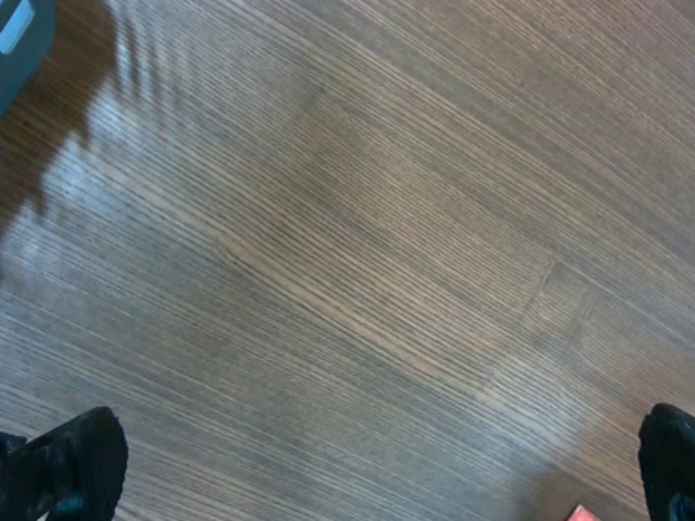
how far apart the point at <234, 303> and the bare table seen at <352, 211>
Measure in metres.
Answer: 0.08 metres.
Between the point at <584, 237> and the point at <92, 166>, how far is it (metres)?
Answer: 0.27 metres.
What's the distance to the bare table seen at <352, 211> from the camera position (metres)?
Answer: 0.26 metres.
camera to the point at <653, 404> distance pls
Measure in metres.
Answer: 0.30 metres.
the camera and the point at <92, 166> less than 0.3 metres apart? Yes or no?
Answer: Yes.
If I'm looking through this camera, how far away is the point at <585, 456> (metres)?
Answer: 0.29 metres.
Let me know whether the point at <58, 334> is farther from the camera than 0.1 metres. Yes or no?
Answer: Yes.
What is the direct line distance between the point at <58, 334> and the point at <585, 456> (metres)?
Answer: 0.29 metres.
